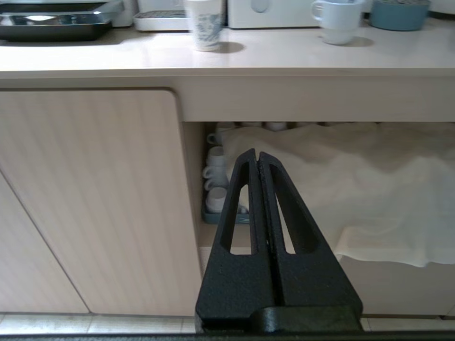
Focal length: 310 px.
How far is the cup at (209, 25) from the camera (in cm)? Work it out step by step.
Physical span ~ 6.0 cm
Endpoints: (188, 25), (221, 25)
Span in pixels = 221 - 188 = 33 px
Depth = focal length * physical span / span in pixels = 310 * 6.0 / 33 = 56.4 cm
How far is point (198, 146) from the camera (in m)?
0.796
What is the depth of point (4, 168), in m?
0.669
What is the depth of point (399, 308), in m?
1.006
